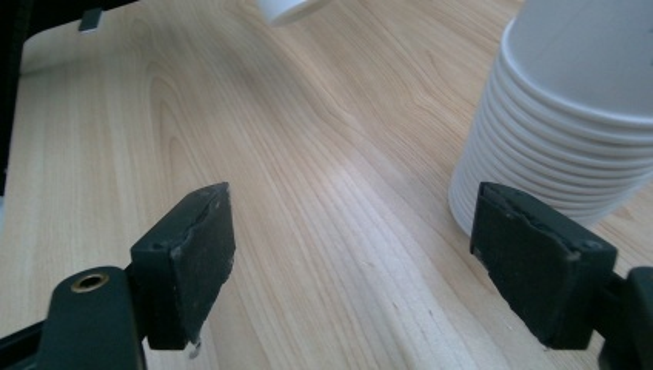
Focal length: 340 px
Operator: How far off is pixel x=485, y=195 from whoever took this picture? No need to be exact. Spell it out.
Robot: Three inches.
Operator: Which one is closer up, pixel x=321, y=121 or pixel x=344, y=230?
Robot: Pixel x=344, y=230.
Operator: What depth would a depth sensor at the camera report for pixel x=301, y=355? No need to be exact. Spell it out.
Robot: Six inches.
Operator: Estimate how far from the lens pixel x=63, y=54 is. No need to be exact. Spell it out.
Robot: Fourteen inches.
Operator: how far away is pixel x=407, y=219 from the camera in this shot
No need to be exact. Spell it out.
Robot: Eight inches.
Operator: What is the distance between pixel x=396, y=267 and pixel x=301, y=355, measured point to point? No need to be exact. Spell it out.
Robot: Three inches.
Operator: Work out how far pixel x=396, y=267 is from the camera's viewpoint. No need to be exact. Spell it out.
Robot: Seven inches.
